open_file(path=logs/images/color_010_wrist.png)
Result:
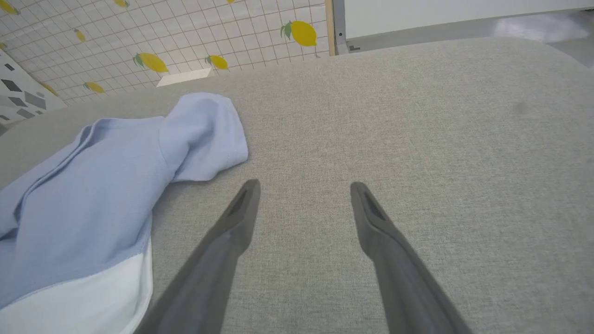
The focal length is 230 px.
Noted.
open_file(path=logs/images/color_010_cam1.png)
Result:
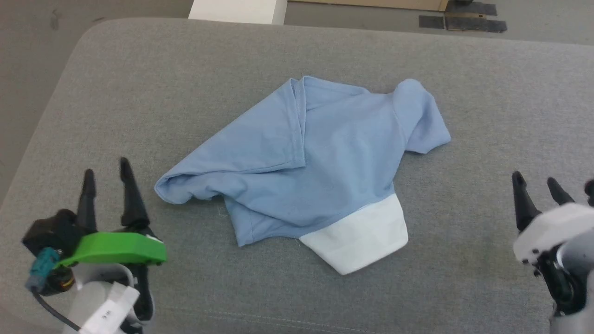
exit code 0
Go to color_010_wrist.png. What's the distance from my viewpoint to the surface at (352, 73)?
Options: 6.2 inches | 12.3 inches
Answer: 12.3 inches
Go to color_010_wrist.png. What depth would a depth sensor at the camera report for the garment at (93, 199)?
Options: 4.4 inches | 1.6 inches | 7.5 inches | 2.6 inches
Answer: 7.5 inches
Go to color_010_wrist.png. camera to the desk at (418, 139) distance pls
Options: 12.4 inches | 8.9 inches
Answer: 8.9 inches
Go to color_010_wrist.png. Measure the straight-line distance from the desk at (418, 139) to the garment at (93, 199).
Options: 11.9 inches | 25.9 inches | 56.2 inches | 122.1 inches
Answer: 11.9 inches
